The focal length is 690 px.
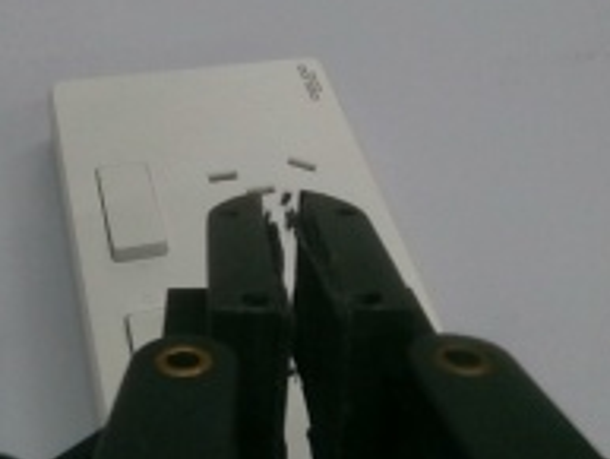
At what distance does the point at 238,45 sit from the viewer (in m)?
0.25

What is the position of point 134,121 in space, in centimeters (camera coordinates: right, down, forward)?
(-4.9, -3.1, 19.0)

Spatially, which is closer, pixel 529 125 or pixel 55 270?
pixel 55 270

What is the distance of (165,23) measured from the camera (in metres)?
0.25

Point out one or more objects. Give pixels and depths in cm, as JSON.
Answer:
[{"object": "power strip", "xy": [203, 150], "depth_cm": 18.9}, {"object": "white switch", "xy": [128, 210], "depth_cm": 17.1}]

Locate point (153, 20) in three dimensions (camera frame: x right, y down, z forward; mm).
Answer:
(-57, -78, 248)

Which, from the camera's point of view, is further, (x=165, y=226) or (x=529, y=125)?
(x=529, y=125)

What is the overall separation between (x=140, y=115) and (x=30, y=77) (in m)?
0.06

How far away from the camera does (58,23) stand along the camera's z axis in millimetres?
237

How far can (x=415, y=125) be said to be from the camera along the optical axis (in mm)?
248

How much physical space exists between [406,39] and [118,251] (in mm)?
159

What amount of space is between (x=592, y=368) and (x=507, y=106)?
10.1cm

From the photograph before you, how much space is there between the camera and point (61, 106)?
18.8 centimetres

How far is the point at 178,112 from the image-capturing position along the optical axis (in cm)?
19.5

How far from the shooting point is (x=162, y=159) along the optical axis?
18.5 cm

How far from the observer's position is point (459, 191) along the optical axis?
235 millimetres

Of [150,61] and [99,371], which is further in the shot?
[150,61]

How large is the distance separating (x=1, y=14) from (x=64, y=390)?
0.474ft
